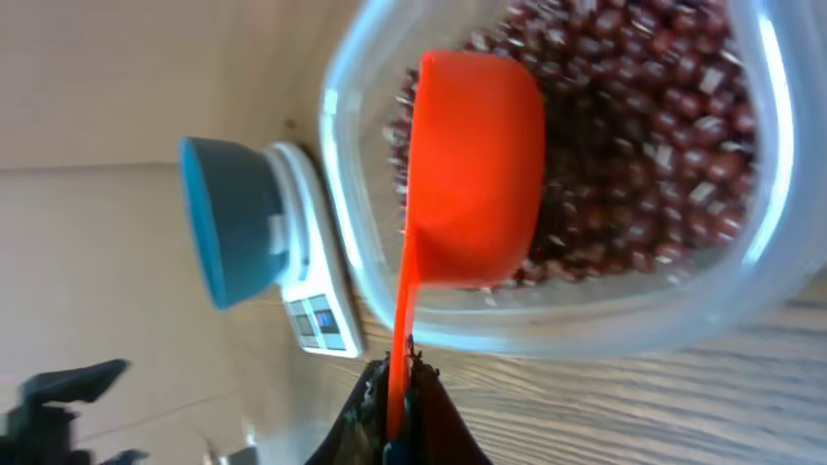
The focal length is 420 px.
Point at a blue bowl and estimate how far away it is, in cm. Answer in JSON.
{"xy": [230, 189], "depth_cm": 33.8}
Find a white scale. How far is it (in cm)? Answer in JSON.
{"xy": [312, 278], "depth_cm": 39.2}
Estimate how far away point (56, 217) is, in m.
0.917
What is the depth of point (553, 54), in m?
0.128
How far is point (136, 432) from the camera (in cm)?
97.2
